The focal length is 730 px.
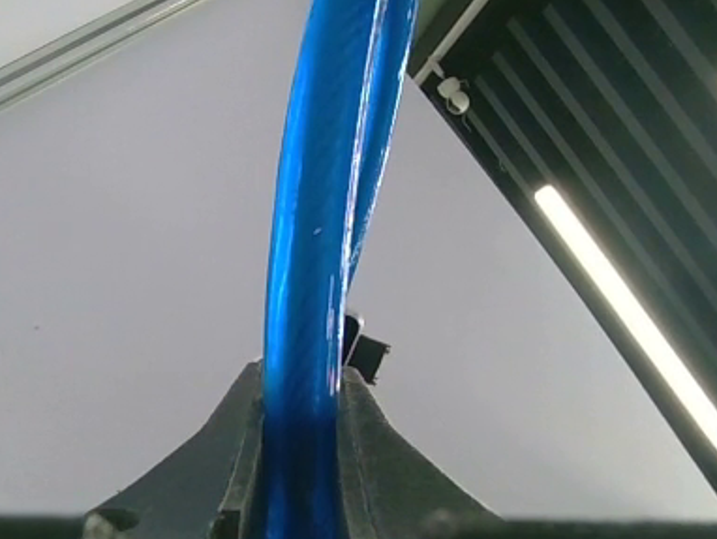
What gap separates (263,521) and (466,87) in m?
2.825

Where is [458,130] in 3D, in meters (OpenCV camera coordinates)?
(0.391, -0.544, 2.909)

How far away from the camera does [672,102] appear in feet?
6.991

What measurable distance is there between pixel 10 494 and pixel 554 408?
63.2cm

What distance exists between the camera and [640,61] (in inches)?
84.20

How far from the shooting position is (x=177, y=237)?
33.31 inches

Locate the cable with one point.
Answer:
(323, 205)

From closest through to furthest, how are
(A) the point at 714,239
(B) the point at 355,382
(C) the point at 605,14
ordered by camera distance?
(B) the point at 355,382
(C) the point at 605,14
(A) the point at 714,239

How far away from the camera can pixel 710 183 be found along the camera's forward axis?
2.190 m

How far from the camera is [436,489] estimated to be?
0.281 feet

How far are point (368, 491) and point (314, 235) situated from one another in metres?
0.040

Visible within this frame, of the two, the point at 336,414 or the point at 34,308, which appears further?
the point at 34,308

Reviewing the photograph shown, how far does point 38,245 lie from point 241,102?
303 mm

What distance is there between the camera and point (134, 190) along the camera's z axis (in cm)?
84.6

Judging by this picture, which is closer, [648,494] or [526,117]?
[648,494]

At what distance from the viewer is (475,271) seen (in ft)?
3.030

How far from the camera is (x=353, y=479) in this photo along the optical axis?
89 millimetres

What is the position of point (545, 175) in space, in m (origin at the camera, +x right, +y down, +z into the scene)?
(0.689, -0.346, 2.754)
